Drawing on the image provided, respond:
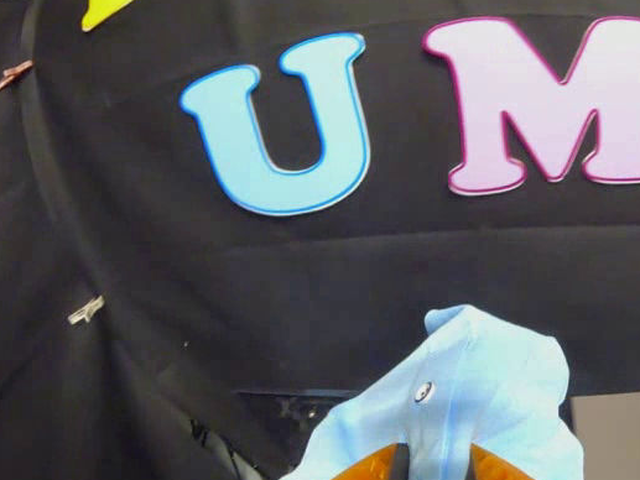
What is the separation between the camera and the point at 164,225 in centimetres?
82.4

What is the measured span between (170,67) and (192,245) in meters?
0.408

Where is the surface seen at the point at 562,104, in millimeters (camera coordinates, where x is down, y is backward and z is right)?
(-239, -479, 327)

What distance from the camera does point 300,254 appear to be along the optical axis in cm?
75.1

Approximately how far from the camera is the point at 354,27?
52.9 cm

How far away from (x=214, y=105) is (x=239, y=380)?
31.06 inches

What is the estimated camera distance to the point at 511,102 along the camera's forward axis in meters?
0.508

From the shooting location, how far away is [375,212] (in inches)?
26.09

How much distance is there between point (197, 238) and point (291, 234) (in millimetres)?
216

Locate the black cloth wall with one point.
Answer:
(45, 382)

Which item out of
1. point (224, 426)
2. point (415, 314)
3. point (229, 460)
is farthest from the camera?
point (229, 460)

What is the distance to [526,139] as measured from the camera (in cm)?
52.5

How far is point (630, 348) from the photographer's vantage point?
622 mm

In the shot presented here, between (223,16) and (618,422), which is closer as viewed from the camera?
(618,422)

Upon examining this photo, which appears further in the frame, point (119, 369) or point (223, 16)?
point (119, 369)

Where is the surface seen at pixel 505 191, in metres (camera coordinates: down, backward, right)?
(-0.093, -0.574, 0.279)

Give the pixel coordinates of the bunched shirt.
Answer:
[478,389]

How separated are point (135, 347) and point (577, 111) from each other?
45.23 inches

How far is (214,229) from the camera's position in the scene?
0.785 m
